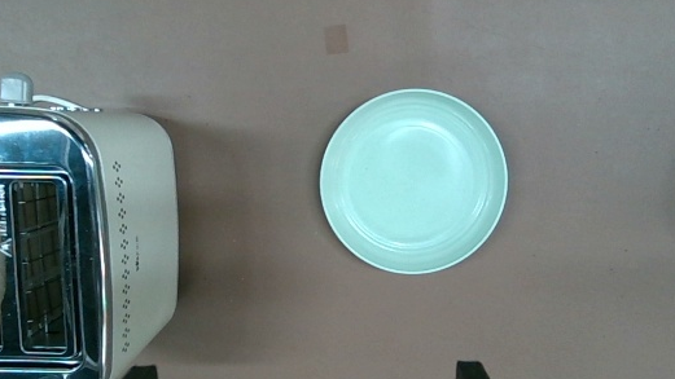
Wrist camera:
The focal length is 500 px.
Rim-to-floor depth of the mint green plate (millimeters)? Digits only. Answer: 13
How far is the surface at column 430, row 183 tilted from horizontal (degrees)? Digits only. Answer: 1
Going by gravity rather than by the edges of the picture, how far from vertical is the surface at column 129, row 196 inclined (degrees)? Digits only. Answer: 2
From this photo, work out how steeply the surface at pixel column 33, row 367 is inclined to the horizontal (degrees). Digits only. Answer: 3
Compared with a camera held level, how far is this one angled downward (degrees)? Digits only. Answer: 82
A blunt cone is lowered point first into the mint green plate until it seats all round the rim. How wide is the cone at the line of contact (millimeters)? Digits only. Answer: 184
